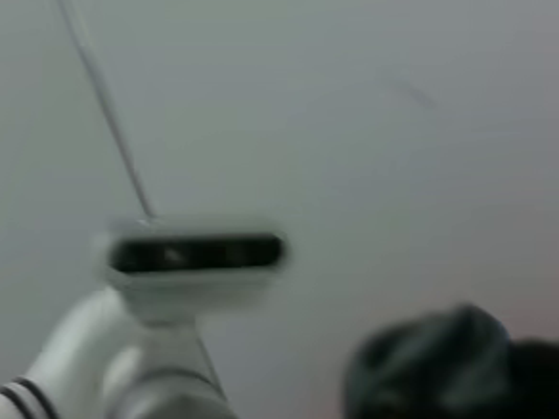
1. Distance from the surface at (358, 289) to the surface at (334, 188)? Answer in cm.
8.0 cm
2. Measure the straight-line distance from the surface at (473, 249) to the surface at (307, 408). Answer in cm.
17.8 cm
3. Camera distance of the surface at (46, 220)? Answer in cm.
86.4 cm
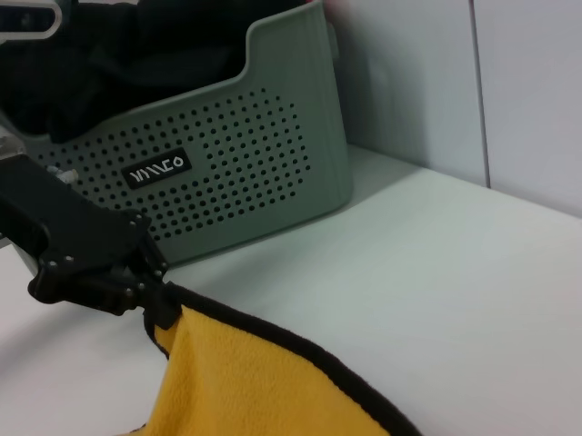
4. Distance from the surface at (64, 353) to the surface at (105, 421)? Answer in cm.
10.2 cm
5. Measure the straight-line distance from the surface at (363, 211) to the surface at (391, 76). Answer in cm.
14.2 cm
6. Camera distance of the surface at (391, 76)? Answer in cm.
56.0 cm
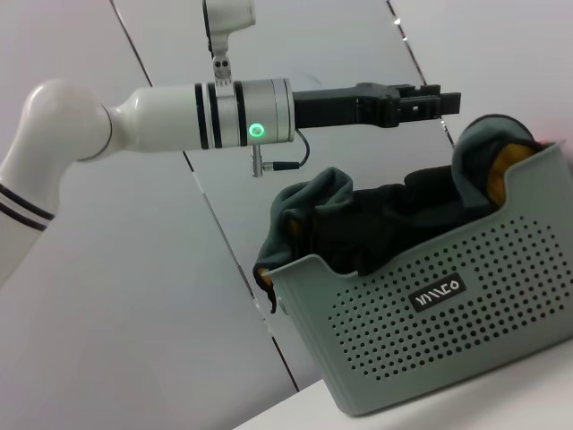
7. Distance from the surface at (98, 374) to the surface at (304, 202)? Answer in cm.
40.4 cm
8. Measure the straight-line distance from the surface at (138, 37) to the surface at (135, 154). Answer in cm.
17.3 cm
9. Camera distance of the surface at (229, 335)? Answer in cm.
81.8 cm
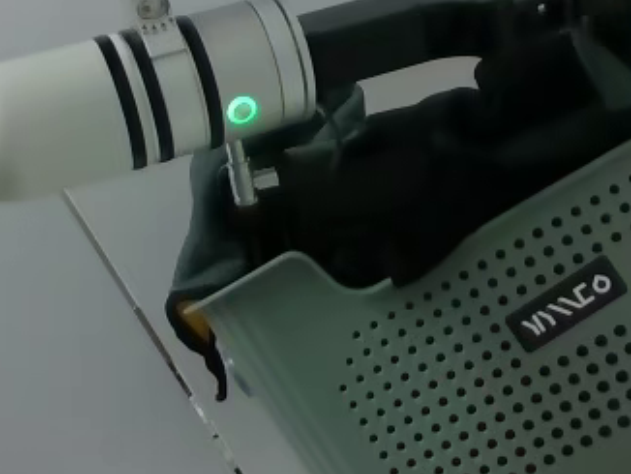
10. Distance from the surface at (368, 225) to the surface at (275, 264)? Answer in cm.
5.1 cm
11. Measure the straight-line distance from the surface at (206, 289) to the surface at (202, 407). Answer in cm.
18.8 cm
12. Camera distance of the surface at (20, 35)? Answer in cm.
79.8 cm
